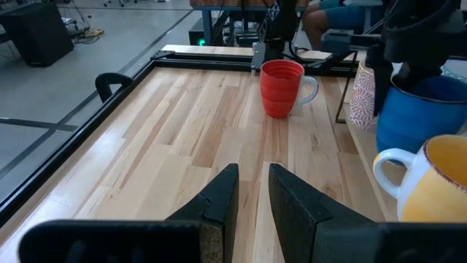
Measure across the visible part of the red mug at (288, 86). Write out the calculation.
Actual size ≈ 10.1 cm
Edges: (286, 60), (291, 109)
Size in the image = √((291 - 286)² + (109 - 60)²) = 49 px
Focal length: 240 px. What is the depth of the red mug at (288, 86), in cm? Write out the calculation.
Depth = focal length · actual size / size in the image = 240 · 10.1 / 49 = 49.5 cm
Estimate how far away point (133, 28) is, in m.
3.897
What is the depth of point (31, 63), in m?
2.847
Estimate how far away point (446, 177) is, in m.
0.206
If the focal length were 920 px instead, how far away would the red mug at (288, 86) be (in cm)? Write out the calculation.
Depth = focal length · actual size / size in the image = 920 · 10.1 / 49 = 189.6 cm
